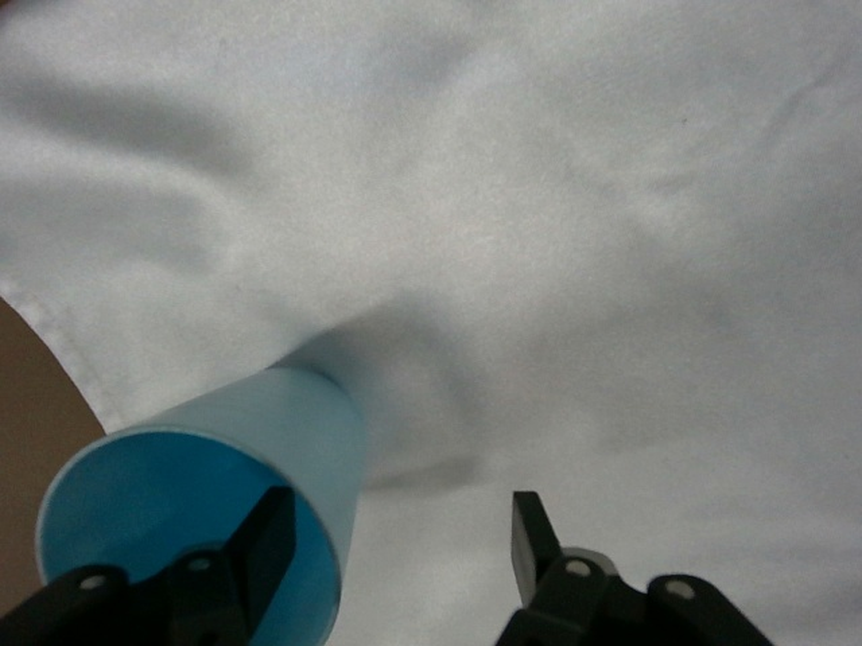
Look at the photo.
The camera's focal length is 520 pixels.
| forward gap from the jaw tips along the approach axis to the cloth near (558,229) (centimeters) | 1.8 |
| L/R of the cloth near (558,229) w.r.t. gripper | right |
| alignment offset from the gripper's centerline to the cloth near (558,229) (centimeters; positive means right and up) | 5.1, 9.4 |
